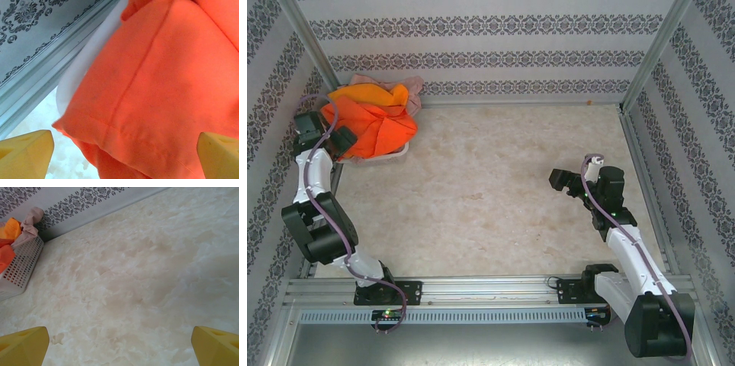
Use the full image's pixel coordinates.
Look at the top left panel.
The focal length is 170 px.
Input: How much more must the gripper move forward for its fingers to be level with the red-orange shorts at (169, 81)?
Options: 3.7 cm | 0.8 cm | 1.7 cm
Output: 3.7 cm
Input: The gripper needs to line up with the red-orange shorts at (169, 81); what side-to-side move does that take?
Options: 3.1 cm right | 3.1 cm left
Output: 3.1 cm right
